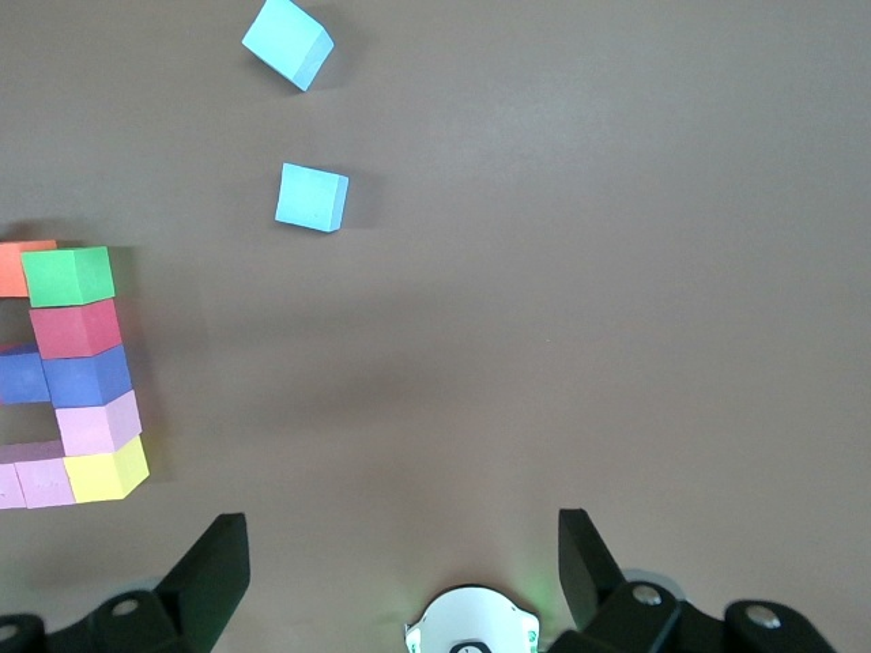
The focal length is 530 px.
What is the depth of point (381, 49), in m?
0.577
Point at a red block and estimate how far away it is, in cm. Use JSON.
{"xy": [74, 332], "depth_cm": 59.2}
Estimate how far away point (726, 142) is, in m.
0.596
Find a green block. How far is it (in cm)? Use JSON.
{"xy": [68, 278], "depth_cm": 57.7}
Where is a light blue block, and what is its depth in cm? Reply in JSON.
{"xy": [313, 196], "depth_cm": 55.6}
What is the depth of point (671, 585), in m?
0.731
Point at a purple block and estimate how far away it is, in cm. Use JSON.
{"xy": [44, 479], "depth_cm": 63.4}
